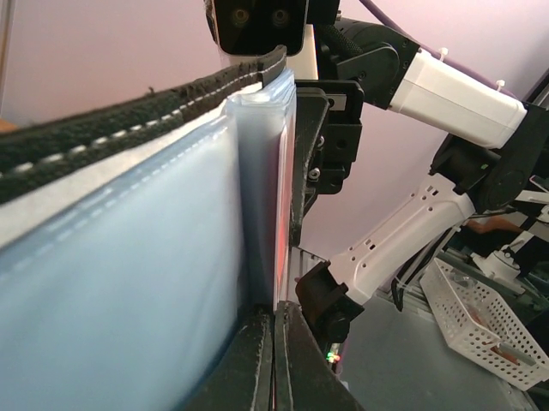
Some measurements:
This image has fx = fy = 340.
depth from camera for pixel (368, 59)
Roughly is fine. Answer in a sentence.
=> The z-distance from the camera to pixel (368, 59) is 248 millimetres.
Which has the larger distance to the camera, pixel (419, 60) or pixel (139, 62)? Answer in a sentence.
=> Of pixel (419, 60) and pixel (139, 62), the more distant from the viewpoint is pixel (139, 62).
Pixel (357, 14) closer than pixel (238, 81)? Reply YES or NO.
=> NO
